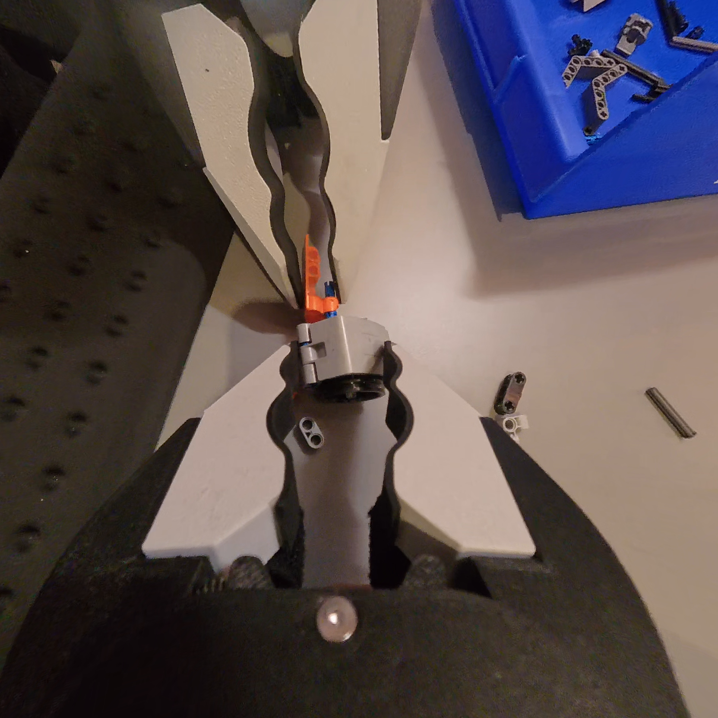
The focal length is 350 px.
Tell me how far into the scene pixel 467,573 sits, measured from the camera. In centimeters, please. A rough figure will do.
6

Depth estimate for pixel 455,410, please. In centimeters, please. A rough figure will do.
10

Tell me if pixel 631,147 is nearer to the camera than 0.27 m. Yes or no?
Yes.

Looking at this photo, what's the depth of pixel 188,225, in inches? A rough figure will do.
6

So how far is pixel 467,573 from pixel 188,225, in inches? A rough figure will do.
7

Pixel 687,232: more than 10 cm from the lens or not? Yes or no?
Yes.

